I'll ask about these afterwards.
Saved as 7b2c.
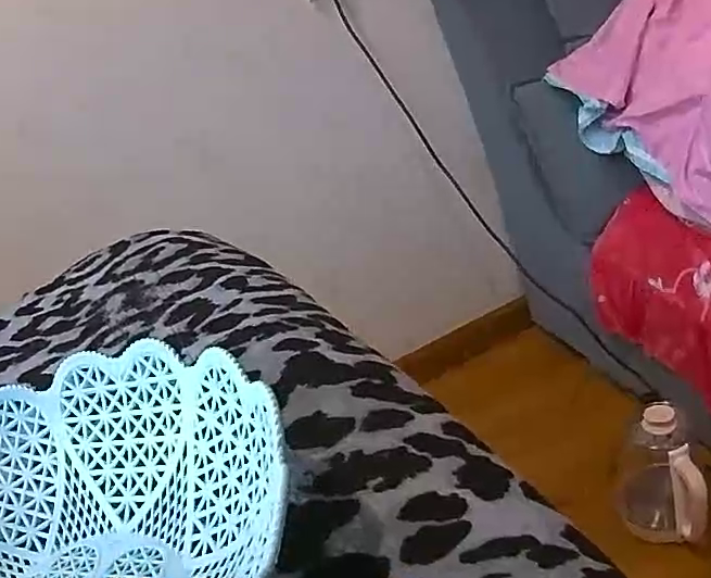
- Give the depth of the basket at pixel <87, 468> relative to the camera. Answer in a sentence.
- Relative to the camera, the basket at pixel <87, 468> sits at a depth of 0.263 m.
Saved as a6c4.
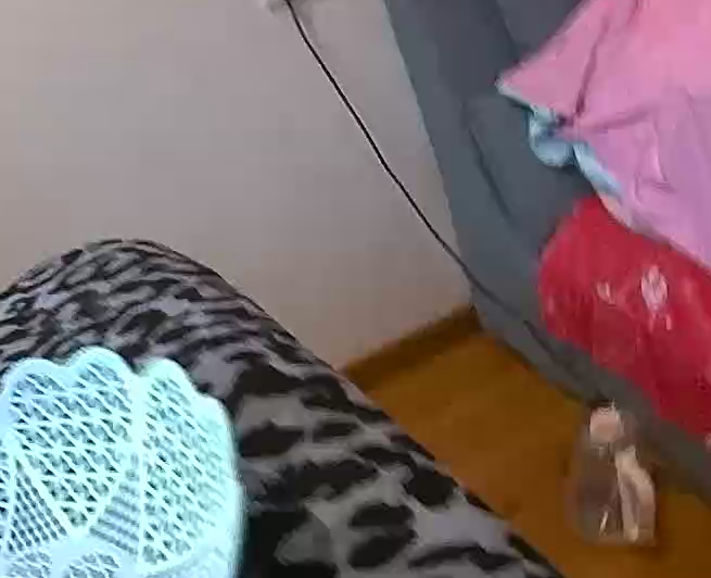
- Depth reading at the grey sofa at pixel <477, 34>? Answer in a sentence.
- The grey sofa at pixel <477, 34> lies at roughly 1.279 m from the camera.
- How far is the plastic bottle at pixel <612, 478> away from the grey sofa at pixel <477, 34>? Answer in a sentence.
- The Euclidean distance from the plastic bottle at pixel <612, 478> to the grey sofa at pixel <477, 34> measures 0.872 m.
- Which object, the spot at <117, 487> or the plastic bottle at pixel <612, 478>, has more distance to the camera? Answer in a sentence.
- As for the spot at <117, 487> and the plastic bottle at pixel <612, 478>, the farther away is the plastic bottle at pixel <612, 478>.
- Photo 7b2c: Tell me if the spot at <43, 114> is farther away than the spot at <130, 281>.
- yes
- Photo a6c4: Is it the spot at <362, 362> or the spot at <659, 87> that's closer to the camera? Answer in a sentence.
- Between the spot at <659, 87> and the spot at <362, 362>, the nearer to the camera turns out to be the spot at <659, 87>.
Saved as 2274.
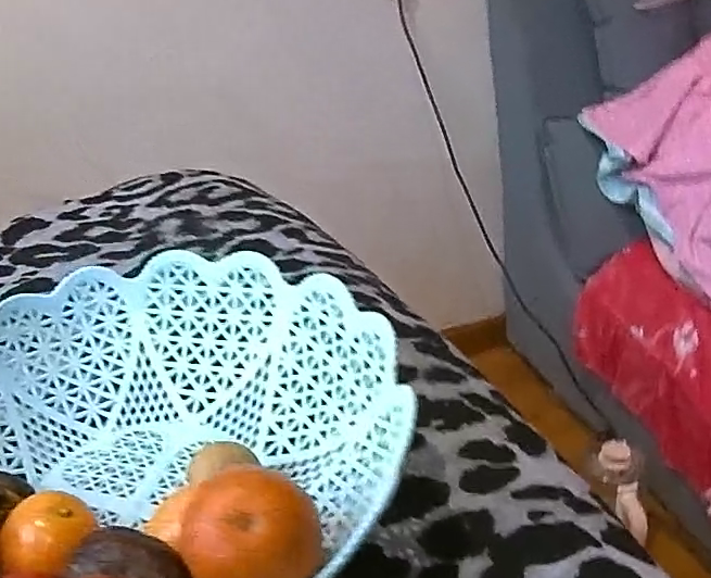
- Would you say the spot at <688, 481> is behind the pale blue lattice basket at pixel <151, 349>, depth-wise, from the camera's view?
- yes
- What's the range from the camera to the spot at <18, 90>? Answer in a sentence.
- The distance from the camera to the spot at <18, 90> is 1.098 m.
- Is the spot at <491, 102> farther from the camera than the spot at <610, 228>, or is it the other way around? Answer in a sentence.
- Given the spot at <491, 102> and the spot at <610, 228>, the farther one from the lens is the spot at <491, 102>.
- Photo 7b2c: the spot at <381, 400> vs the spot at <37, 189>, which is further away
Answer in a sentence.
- Comparing the spot at <381, 400> with the spot at <37, 189>, the object at greater depth is the spot at <37, 189>.
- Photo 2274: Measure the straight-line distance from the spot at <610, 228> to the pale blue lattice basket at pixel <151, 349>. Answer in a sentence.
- The spot at <610, 228> and the pale blue lattice basket at pixel <151, 349> are 1.117 m apart.
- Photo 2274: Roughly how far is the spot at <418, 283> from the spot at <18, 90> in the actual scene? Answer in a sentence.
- In the real scene, the spot at <418, 283> and the spot at <18, 90> are separated by 0.936 m, point to point.
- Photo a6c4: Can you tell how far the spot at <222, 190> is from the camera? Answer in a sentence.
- Seen from the camera, the spot at <222, 190> lies at a depth of 1.289 m.
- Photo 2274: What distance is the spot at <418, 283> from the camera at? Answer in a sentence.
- From where the picture was taken, the spot at <418, 283> is about 1.521 m away.
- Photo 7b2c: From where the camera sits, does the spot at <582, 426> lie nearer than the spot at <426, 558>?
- no
